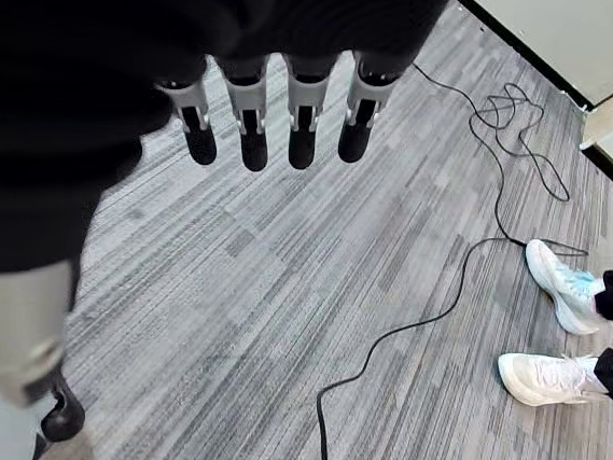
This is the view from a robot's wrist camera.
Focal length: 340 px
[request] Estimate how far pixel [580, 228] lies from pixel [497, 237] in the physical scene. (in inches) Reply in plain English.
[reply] The actual distance between pixel [497, 237] and pixel [580, 228] is close to 18.9 in.
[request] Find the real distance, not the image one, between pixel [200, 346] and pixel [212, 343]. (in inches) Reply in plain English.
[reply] The direct distance between pixel [200, 346] and pixel [212, 343] works out to 0.8 in.
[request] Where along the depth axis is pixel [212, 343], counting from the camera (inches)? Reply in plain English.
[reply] Pixel [212, 343] appears at a camera distance of 24.0 in.
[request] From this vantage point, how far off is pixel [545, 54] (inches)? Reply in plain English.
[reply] The depth of pixel [545, 54] is 80.8 in.
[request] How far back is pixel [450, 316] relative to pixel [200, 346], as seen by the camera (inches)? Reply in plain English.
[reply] The offset in depth of pixel [450, 316] relative to pixel [200, 346] is 11.0 in.
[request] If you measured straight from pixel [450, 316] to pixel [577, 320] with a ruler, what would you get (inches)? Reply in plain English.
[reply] The distance from pixel [450, 316] to pixel [577, 320] is 17.2 in.
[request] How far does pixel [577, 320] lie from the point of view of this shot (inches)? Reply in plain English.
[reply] In this image, the depth of pixel [577, 320] is roughly 39.4 in.
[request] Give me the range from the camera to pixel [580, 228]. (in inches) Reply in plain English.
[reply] The estimated depth of pixel [580, 228] from the camera is 51.3 in.
